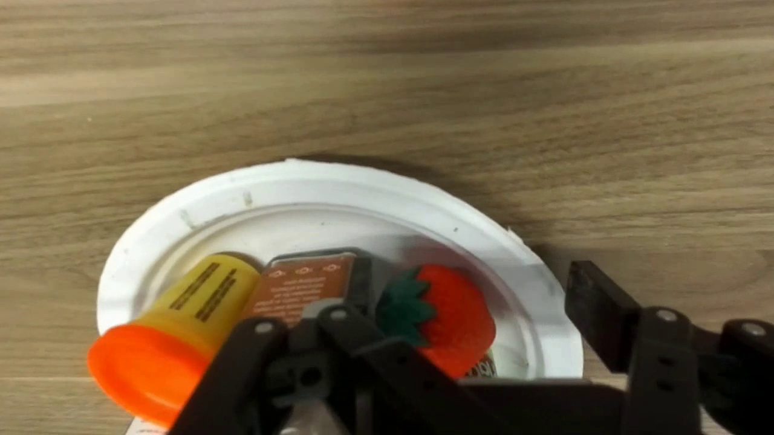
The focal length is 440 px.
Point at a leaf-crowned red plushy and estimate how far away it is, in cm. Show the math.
Location: (431, 307)
Endpoints: (390, 281), (489, 346)
Apparent size = √((489 - 390)² + (346 - 281)²) = 118 px
Physical size ≈ 4.5 cm
Distance = focal length × physical size / apparent size = 440 × 4.5 / 118 = 16.8 cm
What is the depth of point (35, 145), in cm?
17.4
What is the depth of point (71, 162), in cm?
17.7
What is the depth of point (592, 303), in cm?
14.6
